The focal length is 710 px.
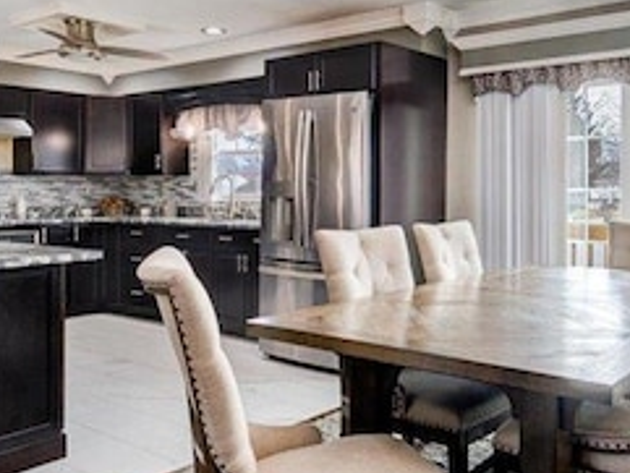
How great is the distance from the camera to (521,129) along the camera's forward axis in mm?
4490

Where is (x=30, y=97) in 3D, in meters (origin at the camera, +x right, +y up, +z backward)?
(-2.63, 1.31, -6.78)

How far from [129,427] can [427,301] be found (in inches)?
71.8

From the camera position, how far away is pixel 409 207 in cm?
474

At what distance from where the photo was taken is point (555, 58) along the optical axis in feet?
14.0

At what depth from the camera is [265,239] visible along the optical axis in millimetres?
5291

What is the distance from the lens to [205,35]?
5.91m

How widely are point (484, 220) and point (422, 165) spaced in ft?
1.84

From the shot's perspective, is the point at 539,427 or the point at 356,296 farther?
the point at 356,296

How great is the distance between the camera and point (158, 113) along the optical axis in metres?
7.12

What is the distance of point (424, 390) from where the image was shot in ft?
7.99

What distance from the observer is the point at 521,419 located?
1.85m

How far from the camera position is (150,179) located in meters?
7.59

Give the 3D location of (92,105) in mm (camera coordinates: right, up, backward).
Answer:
(-2185, 1324, -7203)

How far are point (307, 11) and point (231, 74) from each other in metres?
1.43

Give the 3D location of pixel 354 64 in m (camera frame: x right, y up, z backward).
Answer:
(0.28, 1.17, -4.72)

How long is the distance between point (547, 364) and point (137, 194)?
6.58m

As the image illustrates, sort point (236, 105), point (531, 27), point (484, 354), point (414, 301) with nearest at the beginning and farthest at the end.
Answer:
point (484, 354) → point (414, 301) → point (531, 27) → point (236, 105)

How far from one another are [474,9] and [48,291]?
325 centimetres

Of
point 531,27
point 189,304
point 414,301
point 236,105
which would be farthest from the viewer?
point 236,105

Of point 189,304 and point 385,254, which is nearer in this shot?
point 189,304

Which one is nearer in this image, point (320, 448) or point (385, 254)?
point (320, 448)

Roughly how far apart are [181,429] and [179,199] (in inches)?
159
